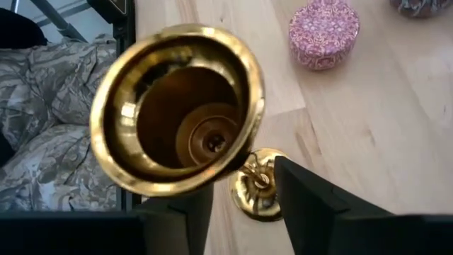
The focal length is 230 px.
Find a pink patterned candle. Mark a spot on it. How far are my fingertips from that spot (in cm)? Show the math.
Where the fingertips would meet: at (247, 166), depth ~ 10.9 cm
Pink patterned candle: at (324, 25), depth ~ 20.3 cm
Forward = object depth - fingertip depth = 20.3 - 10.9 = 9.4 cm
Right of the fingertips ~ 7.8 cm
Down from the fingertips ~ -11.0 cm
Straight-line distance = sqrt(forward**2 + right**2 + down**2) = sqrt(9.4**2 + 7.8**2 + (-11.0)**2) = 16.4 cm
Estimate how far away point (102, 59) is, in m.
0.541
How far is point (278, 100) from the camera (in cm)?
23.8
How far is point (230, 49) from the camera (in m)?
0.065
